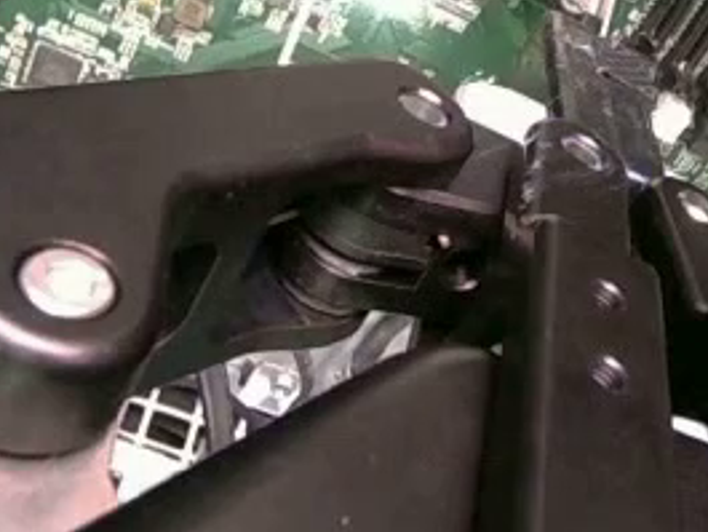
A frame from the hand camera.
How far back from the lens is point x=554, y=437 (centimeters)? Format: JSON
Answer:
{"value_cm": 7.5}
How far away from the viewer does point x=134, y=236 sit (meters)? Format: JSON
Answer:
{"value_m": 0.079}
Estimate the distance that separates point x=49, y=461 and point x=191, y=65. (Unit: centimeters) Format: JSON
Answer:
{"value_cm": 18.9}
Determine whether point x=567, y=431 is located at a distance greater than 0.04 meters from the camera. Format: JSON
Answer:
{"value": true}
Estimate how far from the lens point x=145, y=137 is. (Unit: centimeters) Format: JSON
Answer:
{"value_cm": 8.9}
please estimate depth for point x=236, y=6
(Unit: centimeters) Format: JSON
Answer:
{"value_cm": 24.3}
